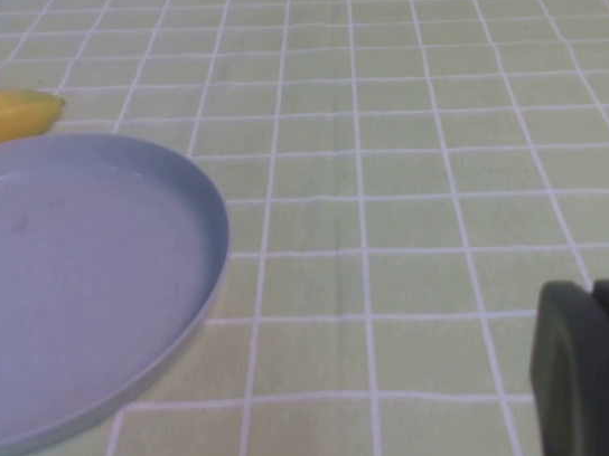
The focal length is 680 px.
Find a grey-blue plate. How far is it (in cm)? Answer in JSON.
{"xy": [103, 229], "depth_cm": 33.9}
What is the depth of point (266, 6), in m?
0.54
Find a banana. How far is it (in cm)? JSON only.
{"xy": [9, 114], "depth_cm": 37.2}
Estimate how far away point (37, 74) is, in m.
0.46
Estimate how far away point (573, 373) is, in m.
0.09
